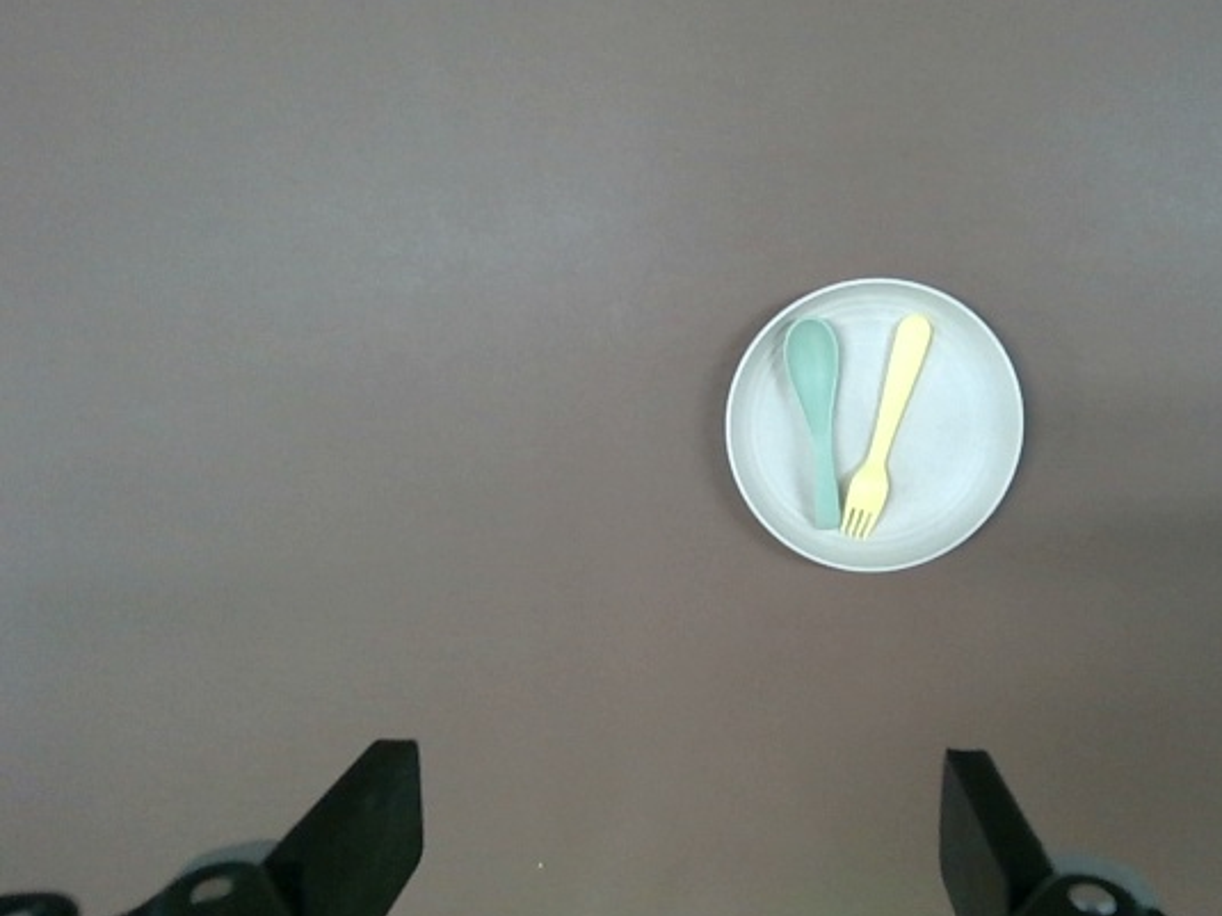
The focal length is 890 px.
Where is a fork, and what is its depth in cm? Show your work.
Pixel: (864, 501)
Edge pixels: (854, 538), (922, 315)
Apparent size = sqrt((922 - 854)^2 + (538 - 315)^2) = 233 px
True size: about 16.1 cm
Depth = focal length * true size / apparent size = 890 * 16.1 / 233 = 61.5 cm
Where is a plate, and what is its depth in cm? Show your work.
Pixel: (955, 448)
Edge pixels: (727, 424), (1022, 424)
Apparent size = 1022 - 727 = 295 px
True size: about 20.2 cm
Depth = focal length * true size / apparent size = 890 * 20.2 / 295 = 60.9 cm
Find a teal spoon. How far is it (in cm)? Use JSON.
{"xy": [809, 339], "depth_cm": 59.6}
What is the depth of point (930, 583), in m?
0.638
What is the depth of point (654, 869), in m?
0.687
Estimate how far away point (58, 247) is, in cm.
62.2
